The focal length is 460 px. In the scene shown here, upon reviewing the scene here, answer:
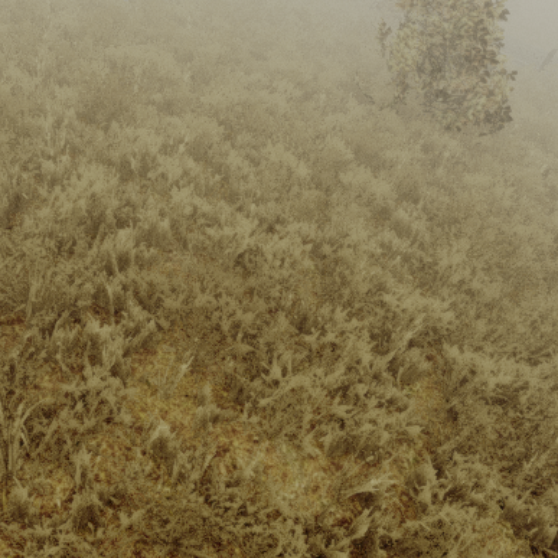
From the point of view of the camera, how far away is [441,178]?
7128 mm

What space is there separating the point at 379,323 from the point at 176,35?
673 centimetres

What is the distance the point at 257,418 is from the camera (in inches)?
121

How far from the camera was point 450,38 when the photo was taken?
8014 millimetres

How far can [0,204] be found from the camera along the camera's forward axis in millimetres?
3632

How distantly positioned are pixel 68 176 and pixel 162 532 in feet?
11.0

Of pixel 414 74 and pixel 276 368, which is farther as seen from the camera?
pixel 414 74

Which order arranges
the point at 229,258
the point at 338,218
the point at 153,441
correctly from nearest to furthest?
the point at 153,441 < the point at 229,258 < the point at 338,218

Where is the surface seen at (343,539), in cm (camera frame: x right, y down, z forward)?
(32, 137, 270)

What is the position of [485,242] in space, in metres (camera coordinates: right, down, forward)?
(2.23, -0.43, 5.33)

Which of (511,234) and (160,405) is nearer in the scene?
(160,405)

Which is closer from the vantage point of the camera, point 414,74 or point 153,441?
point 153,441

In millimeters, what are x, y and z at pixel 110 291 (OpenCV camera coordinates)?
(-1276, 87, 3378)

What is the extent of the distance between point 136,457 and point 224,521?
0.62 metres

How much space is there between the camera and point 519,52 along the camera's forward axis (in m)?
20.4

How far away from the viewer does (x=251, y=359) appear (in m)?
3.81

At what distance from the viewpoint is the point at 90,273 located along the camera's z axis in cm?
352

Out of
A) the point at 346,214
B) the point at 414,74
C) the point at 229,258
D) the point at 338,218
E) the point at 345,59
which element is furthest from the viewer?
the point at 345,59

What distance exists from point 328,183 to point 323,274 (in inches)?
54.6

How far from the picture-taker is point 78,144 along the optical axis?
4856mm

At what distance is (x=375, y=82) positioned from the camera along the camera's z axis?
8.92 metres

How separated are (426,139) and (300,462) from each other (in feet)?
20.5

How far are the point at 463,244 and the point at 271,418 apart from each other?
296 centimetres
